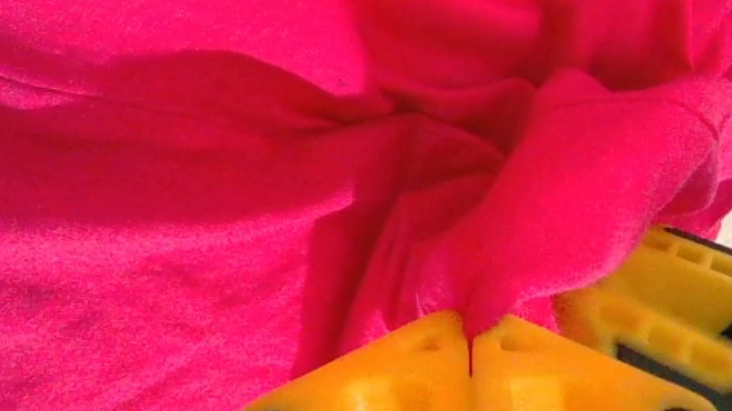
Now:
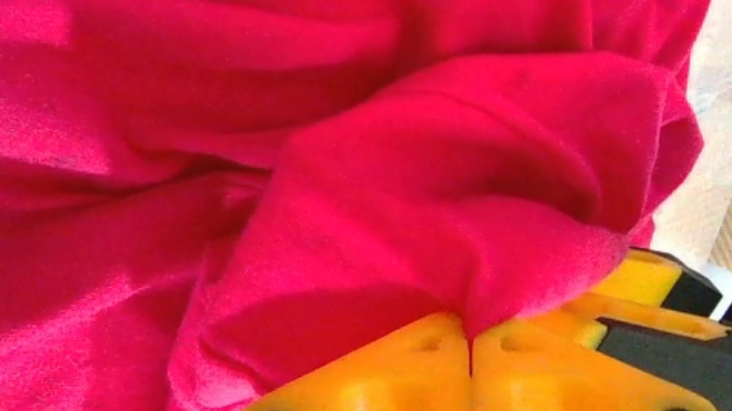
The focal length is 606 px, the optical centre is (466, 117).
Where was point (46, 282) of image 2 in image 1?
[298, 185]
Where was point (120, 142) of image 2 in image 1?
[363, 79]
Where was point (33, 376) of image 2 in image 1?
[271, 263]
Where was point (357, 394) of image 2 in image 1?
on the gripper
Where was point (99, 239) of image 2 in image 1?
[334, 156]
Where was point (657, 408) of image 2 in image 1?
on the gripper
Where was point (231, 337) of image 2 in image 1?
[429, 241]
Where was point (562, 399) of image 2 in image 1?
on the gripper
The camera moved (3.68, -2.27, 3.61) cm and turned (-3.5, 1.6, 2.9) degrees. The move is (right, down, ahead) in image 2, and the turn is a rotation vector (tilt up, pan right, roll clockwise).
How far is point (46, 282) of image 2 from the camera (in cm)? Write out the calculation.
Same point in image 1: (298, 185)
Lens distortion: small
Corrected for the turn = (298, 185) rotated by (3.5, -1.6, -2.9) degrees = (283, 157)
Shift in x = 283 − 46 = 237 px
Pixels from centre = 283 − 466 = -183 px
Depth = (focal length × move right − pixels from centre × move ahead) / shift = (606 × 3.68 − (-183) × 3.61) / 237 = (2230.08 − (-660.63)) / 237 = 2890.71 / 237 = 12.2 cm
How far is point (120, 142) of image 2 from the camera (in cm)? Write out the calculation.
Same point in image 1: (363, 79)
Lens distortion: small
Corrected for the turn = (363, 79) rotated by (3.5, -1.6, -2.9) degrees = (342, 47)
Shift in x = 342 − 120 = 222 px
Pixels from centre = 342 − 466 = -124 px
Depth = (focal length × move right − pixels from centre × move ahead) / shift = (606 × 3.68 − (-124) × 3.61) / 222 = (2230.08 − (-447.64)) / 222 = 2677.72 / 222 = 12.1 cm
